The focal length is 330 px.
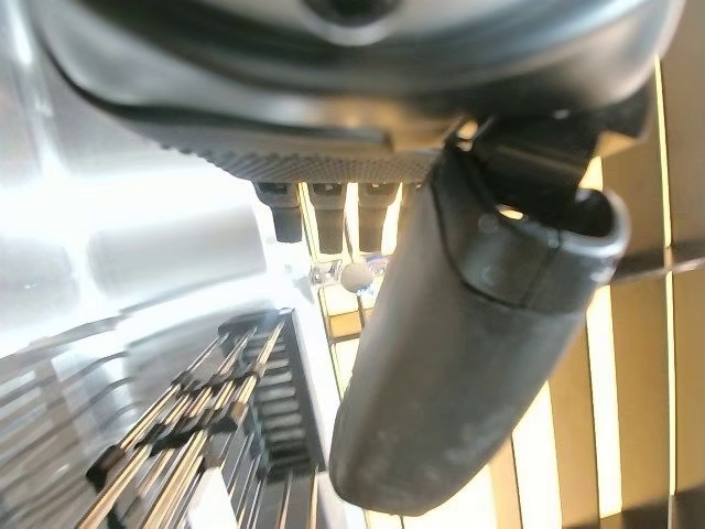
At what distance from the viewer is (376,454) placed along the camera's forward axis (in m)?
0.075

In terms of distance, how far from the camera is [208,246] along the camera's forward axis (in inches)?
15.15

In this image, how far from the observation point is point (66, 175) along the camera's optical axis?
0.367m

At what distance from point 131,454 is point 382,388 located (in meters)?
0.187

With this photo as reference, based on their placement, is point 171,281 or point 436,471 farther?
point 171,281

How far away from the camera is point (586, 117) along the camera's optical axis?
0.055 meters

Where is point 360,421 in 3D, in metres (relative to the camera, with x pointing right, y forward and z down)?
(-0.001, 0.075, 0.031)

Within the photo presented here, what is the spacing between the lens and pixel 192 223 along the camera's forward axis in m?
0.380

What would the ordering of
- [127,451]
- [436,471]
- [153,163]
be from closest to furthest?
1. [436,471]
2. [127,451]
3. [153,163]

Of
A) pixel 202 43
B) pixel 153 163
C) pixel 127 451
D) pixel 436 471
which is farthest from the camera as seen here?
pixel 153 163

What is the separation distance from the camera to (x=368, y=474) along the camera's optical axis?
3.13 inches

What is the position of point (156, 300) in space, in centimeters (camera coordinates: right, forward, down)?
(-24.0, 39.0, 2.3)

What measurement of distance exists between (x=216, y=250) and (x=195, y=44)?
1.213 ft

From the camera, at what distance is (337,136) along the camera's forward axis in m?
0.061

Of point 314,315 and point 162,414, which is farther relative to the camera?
point 314,315

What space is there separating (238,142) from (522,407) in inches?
2.78

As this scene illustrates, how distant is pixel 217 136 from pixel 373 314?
0.044 m

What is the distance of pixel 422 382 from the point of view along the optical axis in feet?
0.199

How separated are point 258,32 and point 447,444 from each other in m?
0.074

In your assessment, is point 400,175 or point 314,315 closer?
point 400,175

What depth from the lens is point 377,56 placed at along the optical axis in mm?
47

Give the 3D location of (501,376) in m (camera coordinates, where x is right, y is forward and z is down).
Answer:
(0.022, 0.055, 0.016)

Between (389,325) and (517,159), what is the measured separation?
1.39 inches
